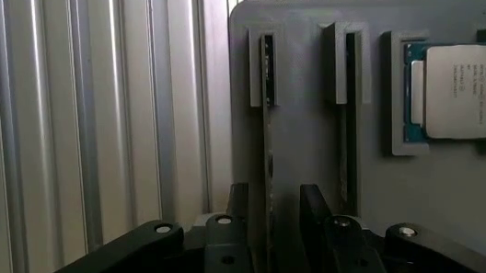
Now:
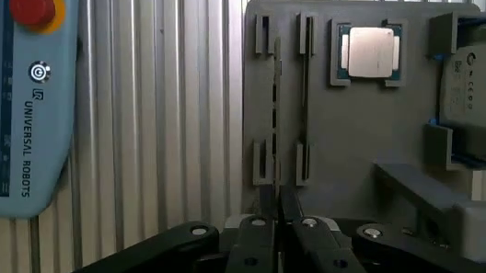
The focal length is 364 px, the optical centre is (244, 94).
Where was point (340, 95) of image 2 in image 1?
[408, 165]
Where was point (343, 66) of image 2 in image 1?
[415, 120]
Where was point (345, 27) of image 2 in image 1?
[416, 46]
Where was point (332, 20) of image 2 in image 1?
[392, 34]
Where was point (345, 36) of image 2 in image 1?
[417, 63]
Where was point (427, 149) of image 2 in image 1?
out of view
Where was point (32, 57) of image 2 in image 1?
out of view
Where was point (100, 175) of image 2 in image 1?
out of view
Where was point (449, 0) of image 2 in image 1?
out of view
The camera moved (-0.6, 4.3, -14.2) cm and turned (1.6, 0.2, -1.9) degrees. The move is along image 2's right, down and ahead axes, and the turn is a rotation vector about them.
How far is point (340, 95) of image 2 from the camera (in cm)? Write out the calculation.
Match in image 1: (408, 165)
Lens distortion: small
Without the rotation = (408, 165) rotated by (-1.6, -0.2, 1.9) degrees = (405, 181)
Parallax in y = 181 − 95 = 86 px
Pixels from centre = 181 − 94 = 87 px
Depth = (focal length × move down − pixels from centre × move ahead) ÷ parallax = (364 × 4.3 − 87 × (-14.2)) ÷ 86 = (1565.2 − (-1235.4)) ÷ 86 = 2800.6 ÷ 86 = 32.6 cm
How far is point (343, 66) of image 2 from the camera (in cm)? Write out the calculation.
Match in image 1: (415, 120)
Lens distortion: small
Without the rotation = (415, 120) rotated by (-1.6, -0.2, 1.9) degrees = (413, 136)
Parallax in x = 413 − 343 = 70 px
Pixels from centre = 413 − 244 = 169 px
Depth = (focal length × move right − pixels from centre × move ahead) ÷ parallax = (364 × (-0.6) − 169 × (-14.2)) ÷ 70 = (-218.4 − (-2399.8)) ÷ 70 = 2181.4 ÷ 70 = 31.2 cm
